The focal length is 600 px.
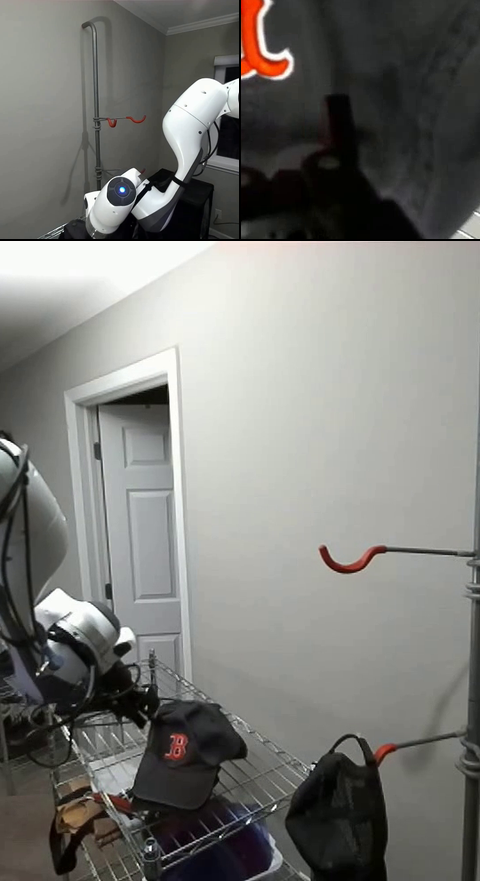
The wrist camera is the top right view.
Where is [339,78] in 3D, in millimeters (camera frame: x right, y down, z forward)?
(-7, -13, 183)

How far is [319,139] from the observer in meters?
0.185

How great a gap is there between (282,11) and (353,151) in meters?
0.065

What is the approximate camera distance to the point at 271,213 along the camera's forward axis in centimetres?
11.8

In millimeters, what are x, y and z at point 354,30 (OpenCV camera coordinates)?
(-2, -27, 183)

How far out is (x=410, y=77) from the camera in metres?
0.181

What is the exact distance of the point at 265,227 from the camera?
0.382ft

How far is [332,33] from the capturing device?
0.599ft

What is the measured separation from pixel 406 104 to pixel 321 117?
0.026 m

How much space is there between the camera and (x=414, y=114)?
7.13 inches

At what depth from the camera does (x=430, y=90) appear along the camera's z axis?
0.181m

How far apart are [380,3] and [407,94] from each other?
29 mm

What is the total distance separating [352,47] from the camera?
0.183 metres

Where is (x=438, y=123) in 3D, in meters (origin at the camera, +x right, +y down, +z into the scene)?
(0.023, 0.001, 0.182)

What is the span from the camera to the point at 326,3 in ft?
0.600
